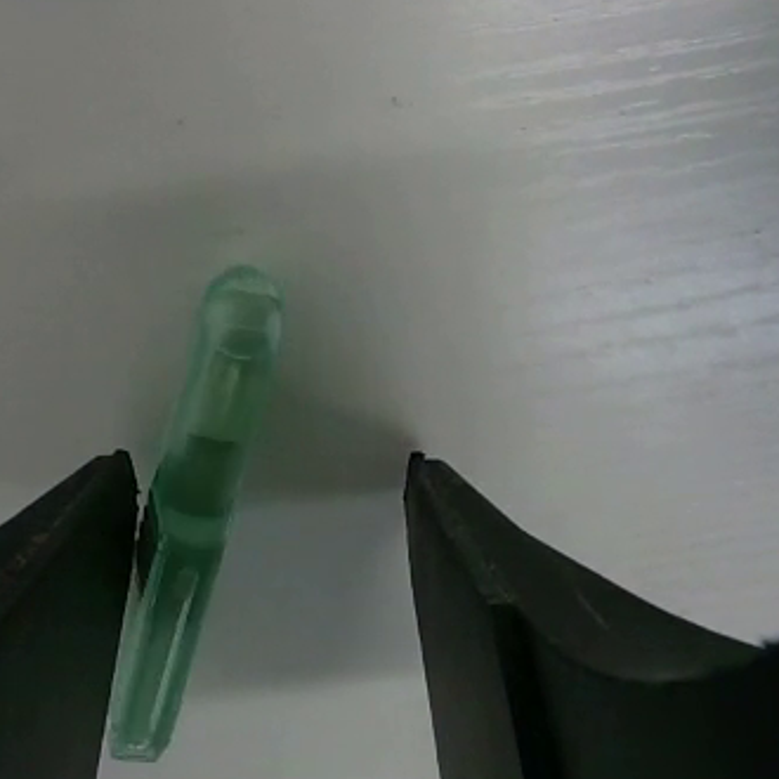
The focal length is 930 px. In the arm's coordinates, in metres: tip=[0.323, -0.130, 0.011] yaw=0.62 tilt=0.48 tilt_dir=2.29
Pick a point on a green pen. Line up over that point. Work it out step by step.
Green pen: at (192, 496)
Spot straight below the gripper: (269, 462)
Offset right in the picture ≈ -0.012 m
Offset up in the picture ≈ 0.001 m
Picture right, in the arm's axes = (cos(yaw), sin(yaw)) = (cos(0.62), sin(0.62)) = (0.814, 0.581)
Picture up, in the arm's axes = (-sin(yaw), cos(yaw)) = (-0.581, 0.814)
Move = offset right × picture right + offset up × picture up = -0.012 × (0.814, 0.581) + 0.001 × (-0.581, 0.814) = (-0.010, -0.006) m
Goal = tip + move = (0.323, -0.130) + (-0.010, -0.006) = (0.313, -0.136) m
Distance to move = √((-0.010)² + (-0.006)²) = 0.012 m
Lined up before moving (within 0.02 m)? 0.012 < 0.02, so yes
